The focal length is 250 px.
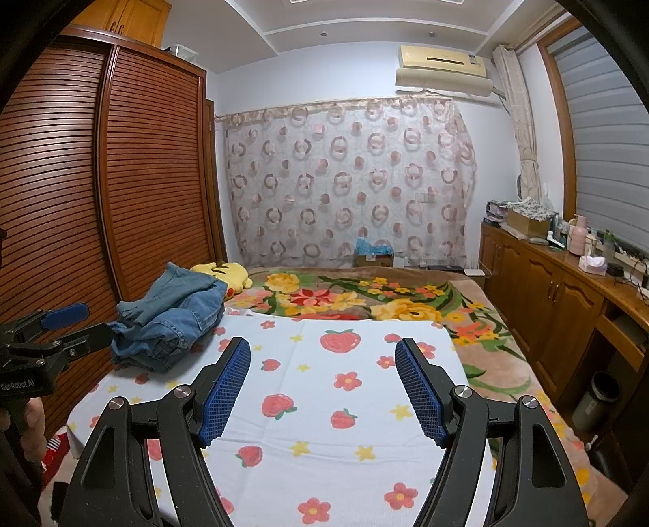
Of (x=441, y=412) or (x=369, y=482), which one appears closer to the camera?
(x=441, y=412)

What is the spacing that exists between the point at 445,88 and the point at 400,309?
1.925 m

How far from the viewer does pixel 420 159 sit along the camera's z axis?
182.1 centimetres

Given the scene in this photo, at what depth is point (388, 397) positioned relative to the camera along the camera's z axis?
303 mm

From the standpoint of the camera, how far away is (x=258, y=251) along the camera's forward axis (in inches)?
91.91

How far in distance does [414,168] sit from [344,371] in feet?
6.494

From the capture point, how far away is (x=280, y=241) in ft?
7.432

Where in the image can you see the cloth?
(325, 405)

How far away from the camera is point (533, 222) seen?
1.228 metres

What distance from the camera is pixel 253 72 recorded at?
175.4cm

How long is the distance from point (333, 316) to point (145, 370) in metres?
0.779

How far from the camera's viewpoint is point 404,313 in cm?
101.2

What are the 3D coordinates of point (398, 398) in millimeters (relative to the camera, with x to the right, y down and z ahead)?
(101, 158, 299)

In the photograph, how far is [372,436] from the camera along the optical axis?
0.247m

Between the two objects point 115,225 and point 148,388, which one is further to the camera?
point 115,225

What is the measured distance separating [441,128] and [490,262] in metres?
1.206

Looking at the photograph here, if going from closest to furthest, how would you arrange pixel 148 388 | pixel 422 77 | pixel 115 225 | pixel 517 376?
1. pixel 148 388
2. pixel 517 376
3. pixel 115 225
4. pixel 422 77

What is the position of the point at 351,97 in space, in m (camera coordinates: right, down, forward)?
(0.253, -1.548, 1.739)

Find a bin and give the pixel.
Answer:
(596, 401)

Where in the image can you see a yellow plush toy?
(220,274)

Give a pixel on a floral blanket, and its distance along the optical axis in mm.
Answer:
(364,299), 1160 mm
